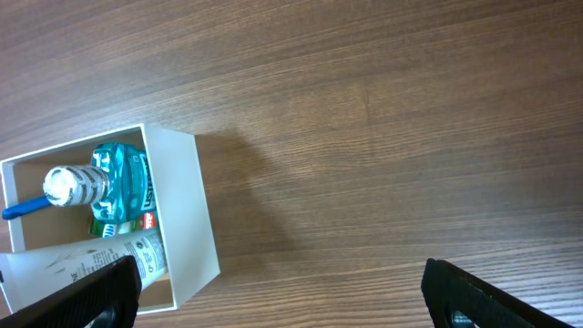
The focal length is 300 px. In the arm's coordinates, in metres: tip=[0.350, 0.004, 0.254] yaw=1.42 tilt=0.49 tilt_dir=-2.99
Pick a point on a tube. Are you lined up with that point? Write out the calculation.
Tube: at (39, 270)
Going straight down, the gripper lands at: (324, 200)
Error right in the image: about -0.189 m
Error up in the image: about -0.037 m
Image right, in the arm's axes = (cos(yaw), sin(yaw)) = (cos(1.42), sin(1.42)) = (0.150, 0.989)
Image up, in the arm's axes = (-sin(yaw), cos(yaw)) = (-0.989, 0.150)
Move = error right * image right + error up * image up = -0.189 * (0.150, 0.989) + (-0.037) * (-0.989, 0.150) = (0.008, -0.192) m
Target = tip + move = (0.350, 0.004) + (0.008, -0.192) = (0.358, -0.188) m
Length of the move = sqrt(0.008^2 + (-0.192)^2) = 0.192 m
Lined up (within 0.02 m)? 0.192 >= 0.02, so no
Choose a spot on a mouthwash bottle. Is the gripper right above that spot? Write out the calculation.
Mouthwash bottle: at (107, 185)
Going straight down, the gripper lands at: (324, 200)
Error right in the image: about -0.179 m
Error up in the image: about 0.020 m
Image right, in the arm's axes = (cos(yaw), sin(yaw)) = (cos(1.42), sin(1.42)) = (0.150, 0.989)
Image up, in the arm's axes = (-sin(yaw), cos(yaw)) = (-0.989, 0.150)
Move = error right * image right + error up * image up = -0.179 * (0.150, 0.989) + 0.020 * (-0.989, 0.150) = (-0.047, -0.174) m
Target = tip + move = (0.350, 0.004) + (-0.047, -0.174) = (0.303, -0.170) m
Length of the move = sqrt((-0.047)^2 + (-0.174)^2) = 0.180 m
Lined up (within 0.02 m)? 0.180 >= 0.02, so no
